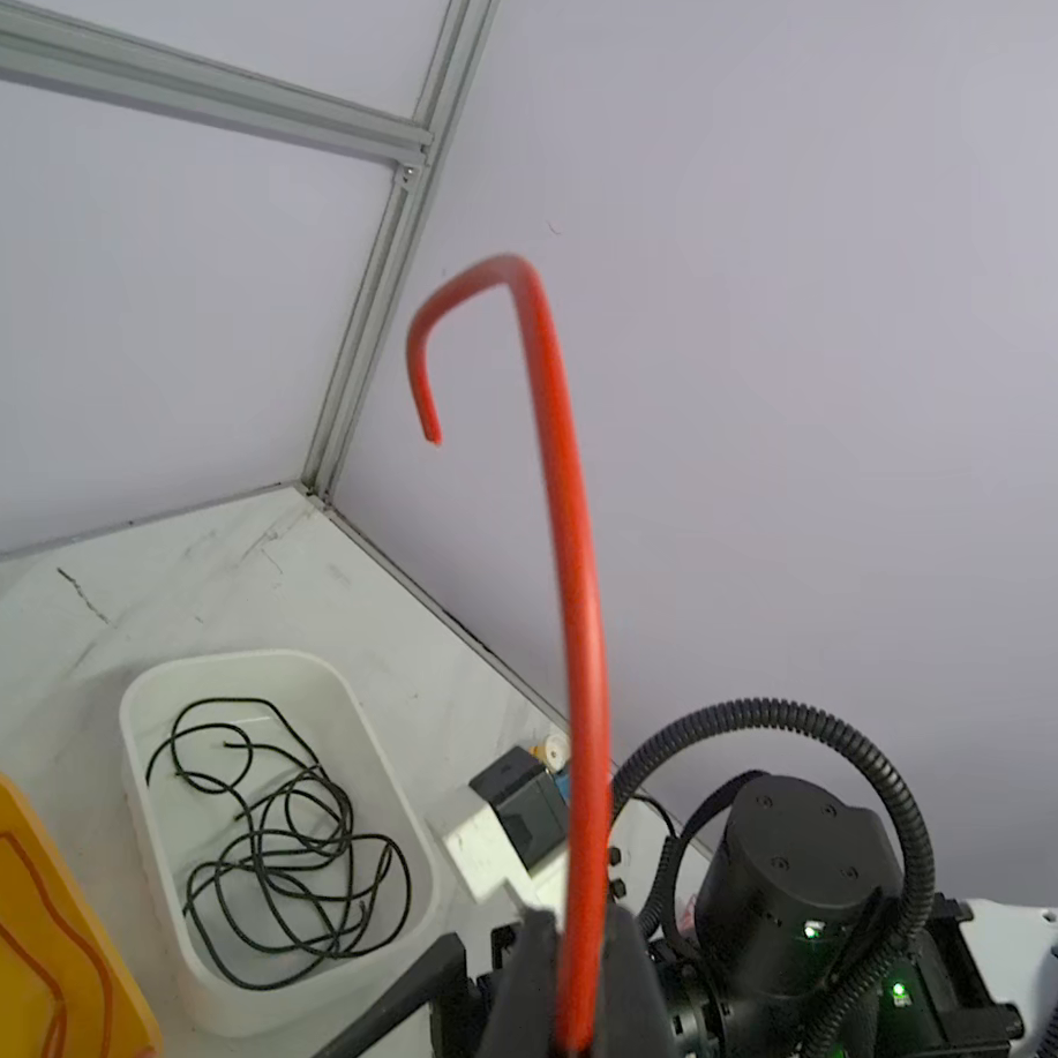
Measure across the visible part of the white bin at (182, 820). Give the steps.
True size ≈ 25.1 cm
Opposite edges: (236, 654), (330, 1002)
Size in pixels = √((330 - 236)² + (1002 - 654)²) = 360 px
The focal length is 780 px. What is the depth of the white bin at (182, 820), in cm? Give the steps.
Distance from the camera = focal length × true size / size in pixels = 780 × 25.1 / 360 = 54.4 cm
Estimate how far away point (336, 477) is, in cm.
96.9
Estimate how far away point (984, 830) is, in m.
0.694
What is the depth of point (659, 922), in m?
0.343
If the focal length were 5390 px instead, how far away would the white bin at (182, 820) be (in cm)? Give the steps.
Distance from the camera = focal length × true size / size in pixels = 5390 × 25.1 / 360 = 375.8 cm
